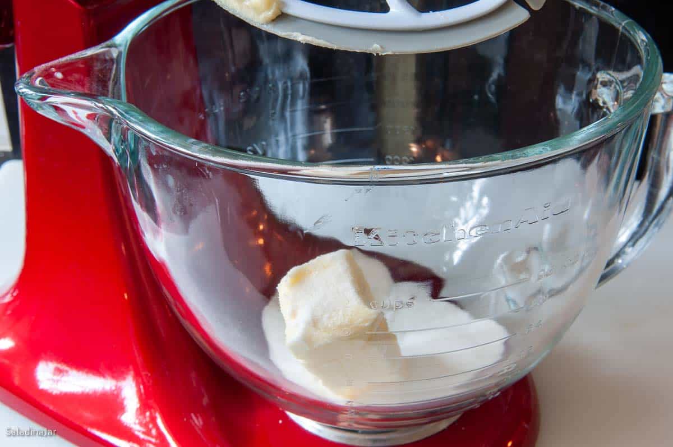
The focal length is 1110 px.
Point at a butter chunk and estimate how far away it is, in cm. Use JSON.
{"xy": [339, 325], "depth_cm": 44.6}
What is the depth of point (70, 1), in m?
0.475
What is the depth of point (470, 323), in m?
0.474
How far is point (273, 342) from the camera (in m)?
0.473
